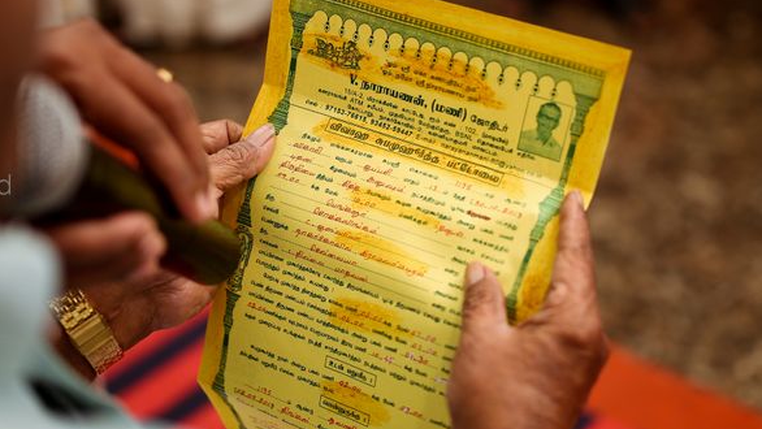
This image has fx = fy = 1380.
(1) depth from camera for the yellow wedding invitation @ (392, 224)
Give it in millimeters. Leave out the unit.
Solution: 792
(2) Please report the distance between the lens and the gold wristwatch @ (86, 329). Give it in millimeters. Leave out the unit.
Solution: 811
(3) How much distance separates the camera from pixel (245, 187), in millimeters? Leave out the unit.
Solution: 821
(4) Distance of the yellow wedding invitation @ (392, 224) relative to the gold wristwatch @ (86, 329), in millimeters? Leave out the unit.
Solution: 191
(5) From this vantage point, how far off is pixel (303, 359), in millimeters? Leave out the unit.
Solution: 820
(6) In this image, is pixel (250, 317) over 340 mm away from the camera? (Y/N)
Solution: Y
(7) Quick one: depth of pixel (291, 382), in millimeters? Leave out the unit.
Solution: 828
